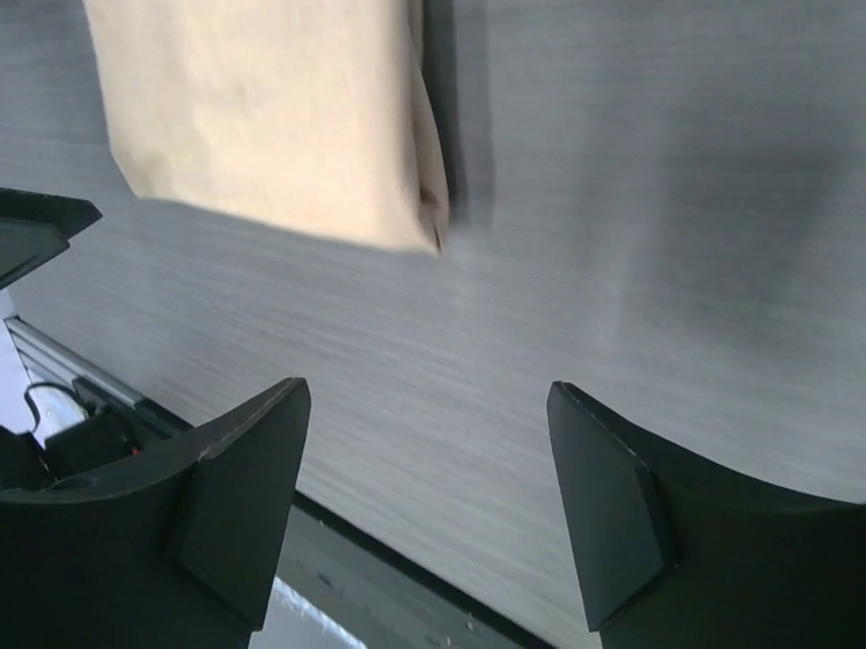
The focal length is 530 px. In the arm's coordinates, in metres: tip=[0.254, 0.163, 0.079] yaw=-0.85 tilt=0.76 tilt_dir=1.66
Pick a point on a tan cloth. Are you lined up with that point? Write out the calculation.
Tan cloth: at (280, 114)
Where the gripper would land if lowered vertically: (534, 311)
Gap right in the picture: about -0.106 m
Gap up in the picture: about 0.064 m
Picture right, in the arm's axes = (cos(yaw), sin(yaw)) = (cos(-0.85), sin(-0.85)) = (0.660, -0.751)
Picture up, in the arm's axes = (-sin(yaw), cos(yaw)) = (0.751, 0.660)
Move = gap right * picture right + gap up * picture up = -0.106 * (0.660, -0.751) + 0.064 * (0.751, 0.660) = (-0.022, 0.122) m
New position = tip + move = (0.254, 0.163) + (-0.022, 0.122) = (0.232, 0.285) m
Length of the move = sqrt((-0.022)^2 + 0.122^2) = 0.124 m
Lined up (within 0.02 m)? 0.124 >= 0.02, so no
